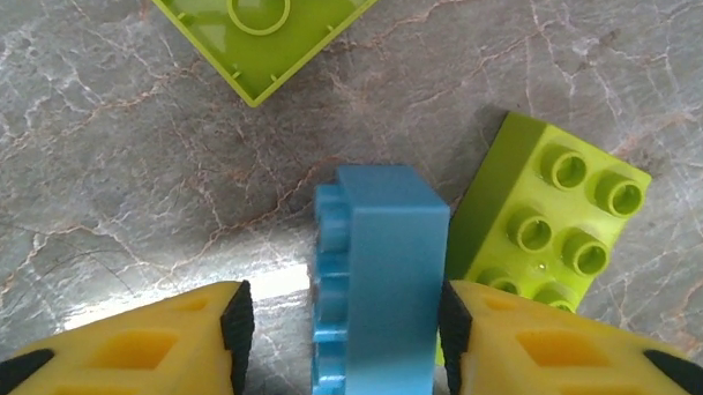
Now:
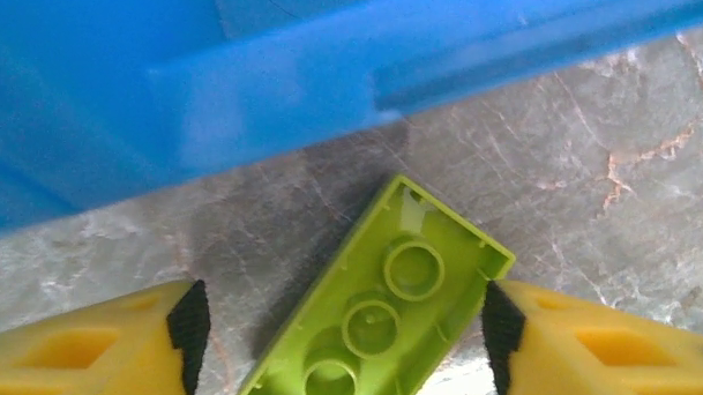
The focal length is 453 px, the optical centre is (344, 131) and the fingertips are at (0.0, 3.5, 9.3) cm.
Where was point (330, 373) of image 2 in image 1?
[260, 0]
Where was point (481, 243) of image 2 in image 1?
out of view
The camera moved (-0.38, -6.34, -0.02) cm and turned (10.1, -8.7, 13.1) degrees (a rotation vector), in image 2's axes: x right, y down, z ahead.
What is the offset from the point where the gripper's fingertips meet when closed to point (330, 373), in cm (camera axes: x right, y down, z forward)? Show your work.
In image 1: (260, 0)
Lens distortion: small
With the camera's turn undone = (260, 0) rotated by (-10.1, 8.7, -13.1) degrees = (314, 98)
Shift in y = 98 - 373 = -275 px
Pixels from centre = 98 - 131 = -33 px
Depth = (focal length * move down - pixels from centre * move ahead) / shift = (453 * (-6.34) - (-33) * (-0.02)) / (-275) = (-2872.02 - 0.66) / (-275) = -2872.68 / (-275) = 10.4 cm
Right of the camera = (x - centre x) * depth / focal length = (330 - 344) * 10.4 / 453 = -0.3 cm
Down from the camera = (y - centre y) * depth / focal length = (373 - 131) * 10.4 / 453 = 5.6 cm
Offset = (right, down, depth) - fingertips = (-0.3, 5.6, 10.4) - (0.0, 3.5, 9.3) = (-0.3, 2.1, 1.1) cm
Would closing now pinch that exact spot? no
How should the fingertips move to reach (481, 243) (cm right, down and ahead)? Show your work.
In image 1: out of view, so can't triangulate
Depth by eye: about 10.0 cm
Right of the camera = (x - centre x) * depth / focal length = (481 - 344) * 10.0 / 453 = 3.0 cm
Down from the camera = (y - centre y) * depth / focal length = (243 - 131) * 10.0 / 453 = 2.5 cm
Offset = (right, down, depth) - fingertips = (3.0, 2.5, 10.0) - (0.0, 3.5, 9.3) = (3.0, -1.0, 0.7) cm
Would closing now pinch that exact spot? maybe
